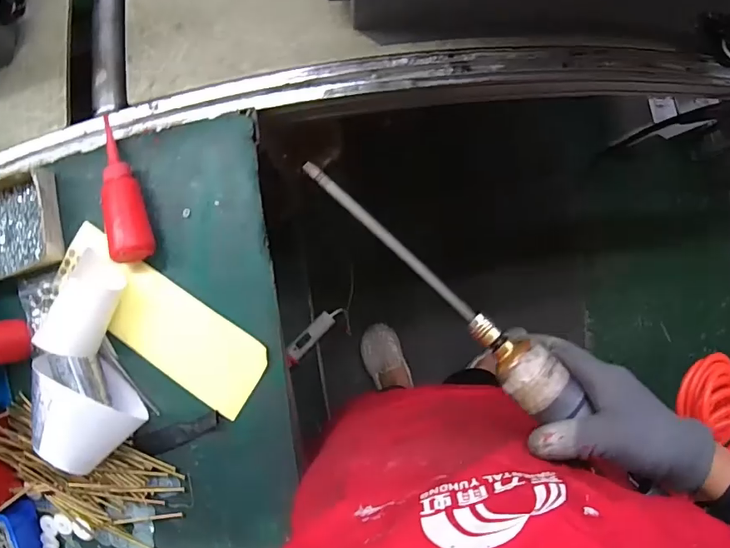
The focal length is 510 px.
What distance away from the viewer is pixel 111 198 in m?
0.47

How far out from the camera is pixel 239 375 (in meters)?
0.50

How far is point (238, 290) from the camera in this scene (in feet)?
1.64

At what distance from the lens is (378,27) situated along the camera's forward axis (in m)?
0.53

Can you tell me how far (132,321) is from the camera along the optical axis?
504mm

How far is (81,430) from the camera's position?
1.426 feet

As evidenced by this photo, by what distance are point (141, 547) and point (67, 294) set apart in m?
0.30

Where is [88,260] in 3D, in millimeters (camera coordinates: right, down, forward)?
(-287, -18, 477)

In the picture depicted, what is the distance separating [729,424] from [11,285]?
0.76m

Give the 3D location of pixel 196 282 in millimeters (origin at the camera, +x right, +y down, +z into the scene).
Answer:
(-173, 8, 506)

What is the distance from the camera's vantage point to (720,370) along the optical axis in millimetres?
376

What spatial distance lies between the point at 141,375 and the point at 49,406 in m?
0.11

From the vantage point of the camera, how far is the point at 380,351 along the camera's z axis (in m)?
1.24

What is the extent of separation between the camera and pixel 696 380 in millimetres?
380

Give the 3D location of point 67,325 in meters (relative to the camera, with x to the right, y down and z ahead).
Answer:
(-0.305, 0.049, 0.460)
